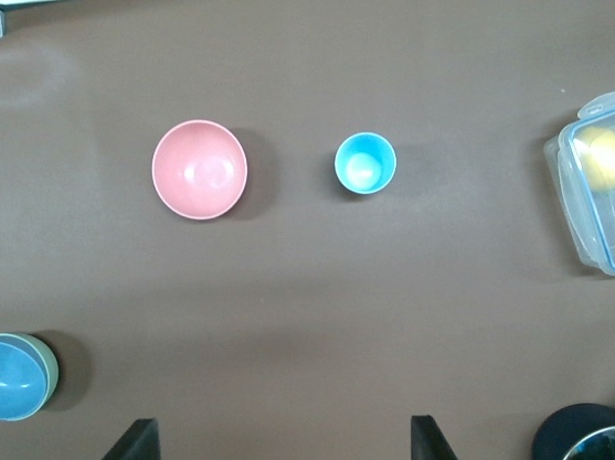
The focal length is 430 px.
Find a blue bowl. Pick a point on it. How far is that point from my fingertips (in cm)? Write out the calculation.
Where the fingertips would meet: pixel (287, 421), depth ≈ 16.4 cm
Blue bowl: pixel (1, 381), depth ≈ 66.0 cm
Ahead = object depth − fingertip depth = 66.0 − 16.4 = 49.6 cm
Right of the fingertips ≈ -47.8 cm
Down from the fingertips ≈ 11.9 cm
Straight-line distance = √(ahead² + right² + down²) = √(49.6² + (-47.8)² + 11.9²) = 69.9 cm
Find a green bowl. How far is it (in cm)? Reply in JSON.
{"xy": [49, 360], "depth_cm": 64.8}
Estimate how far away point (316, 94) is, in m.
0.613
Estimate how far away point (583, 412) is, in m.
0.600
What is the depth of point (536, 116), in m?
0.589
